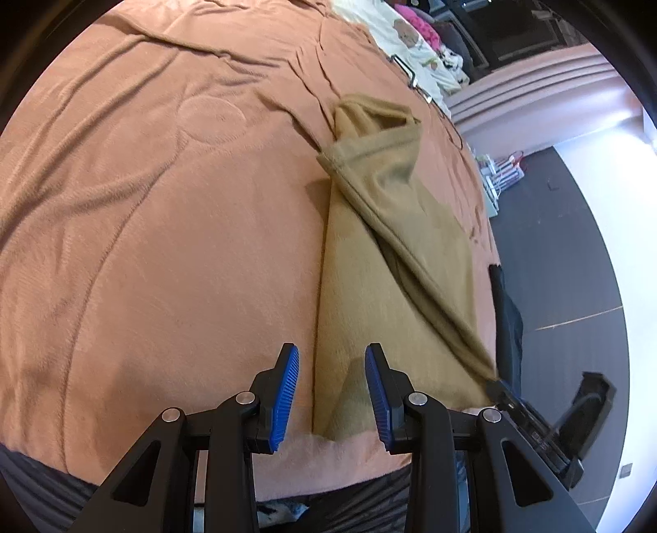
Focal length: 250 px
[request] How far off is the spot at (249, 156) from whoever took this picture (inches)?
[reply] 6.2
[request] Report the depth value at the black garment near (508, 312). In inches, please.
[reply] 22.4
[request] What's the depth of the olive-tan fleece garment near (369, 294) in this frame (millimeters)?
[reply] 167
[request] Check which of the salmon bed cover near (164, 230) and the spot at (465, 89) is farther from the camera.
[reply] spot at (465, 89)
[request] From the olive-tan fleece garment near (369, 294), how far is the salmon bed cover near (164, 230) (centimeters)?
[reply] 13.1
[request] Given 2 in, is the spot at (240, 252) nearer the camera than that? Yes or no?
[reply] No.
